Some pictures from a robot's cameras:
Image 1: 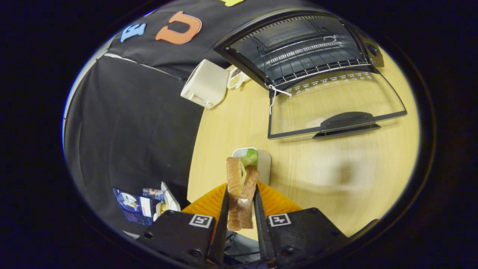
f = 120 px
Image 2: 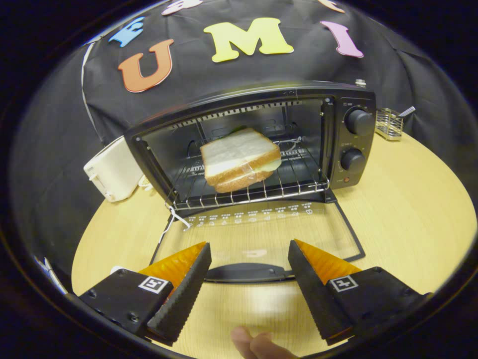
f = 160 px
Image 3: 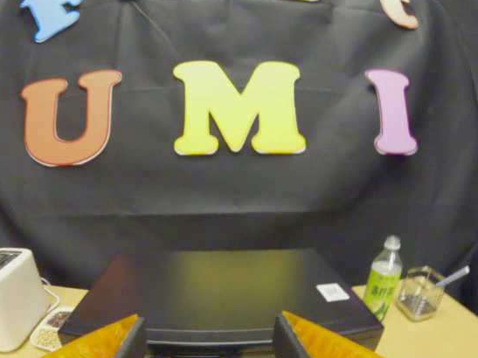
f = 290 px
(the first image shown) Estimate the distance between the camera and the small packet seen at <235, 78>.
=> 41.6 centimetres, roughly.
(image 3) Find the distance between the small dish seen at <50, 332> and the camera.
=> Somewhere near 36.0 centimetres.
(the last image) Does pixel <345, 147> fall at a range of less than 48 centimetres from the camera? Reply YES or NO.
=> NO
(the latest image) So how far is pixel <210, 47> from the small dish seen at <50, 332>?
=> It comes to 86.7 centimetres.
